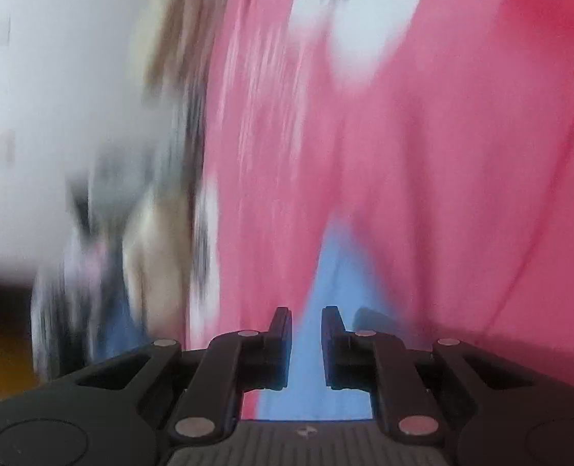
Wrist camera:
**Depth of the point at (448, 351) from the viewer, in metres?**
0.083 metres or so.

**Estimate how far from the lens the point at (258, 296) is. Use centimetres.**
Estimated at 29.2 centimetres.

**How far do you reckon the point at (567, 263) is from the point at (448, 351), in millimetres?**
I get 39 millimetres.

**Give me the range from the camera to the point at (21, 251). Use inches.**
Maybe 74.4 inches.

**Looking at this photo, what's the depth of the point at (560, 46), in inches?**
It's 3.1 inches away.

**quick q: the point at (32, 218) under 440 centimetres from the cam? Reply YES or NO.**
YES

